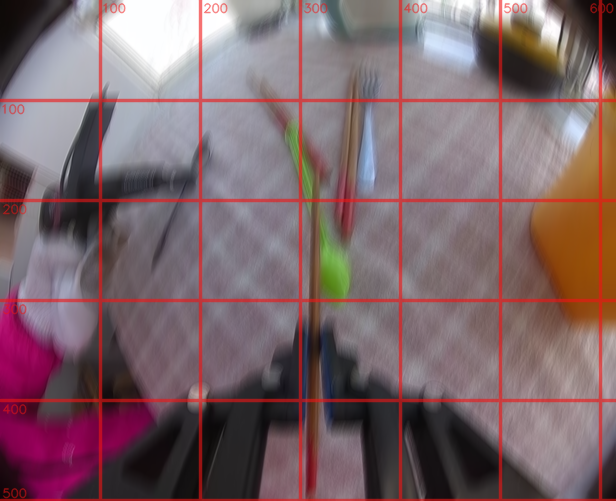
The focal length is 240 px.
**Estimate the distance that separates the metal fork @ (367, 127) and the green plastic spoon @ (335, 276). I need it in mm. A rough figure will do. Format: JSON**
{"result_mm": 146}

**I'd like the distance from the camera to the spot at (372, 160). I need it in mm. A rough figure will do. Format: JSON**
{"result_mm": 186}

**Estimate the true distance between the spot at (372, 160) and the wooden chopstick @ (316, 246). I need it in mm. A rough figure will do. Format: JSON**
{"result_mm": 112}

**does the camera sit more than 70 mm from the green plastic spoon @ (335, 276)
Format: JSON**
{"result": true}

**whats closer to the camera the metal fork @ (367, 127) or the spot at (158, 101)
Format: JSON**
{"result": "metal fork @ (367, 127)"}

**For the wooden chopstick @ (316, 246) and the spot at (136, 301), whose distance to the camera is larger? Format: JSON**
{"result": "spot at (136, 301)"}

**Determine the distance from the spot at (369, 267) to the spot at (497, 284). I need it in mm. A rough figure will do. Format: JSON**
{"result_mm": 103}

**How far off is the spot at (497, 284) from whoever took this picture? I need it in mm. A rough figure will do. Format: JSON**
{"result_mm": 136}

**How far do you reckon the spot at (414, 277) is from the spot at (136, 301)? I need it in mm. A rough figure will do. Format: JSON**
{"result_mm": 308}

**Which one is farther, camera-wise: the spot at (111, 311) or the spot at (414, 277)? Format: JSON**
{"result": "spot at (111, 311)"}

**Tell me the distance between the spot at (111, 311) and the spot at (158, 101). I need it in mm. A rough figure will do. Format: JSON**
{"result_mm": 492}

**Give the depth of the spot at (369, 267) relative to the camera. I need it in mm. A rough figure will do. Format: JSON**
{"result_mm": 168}

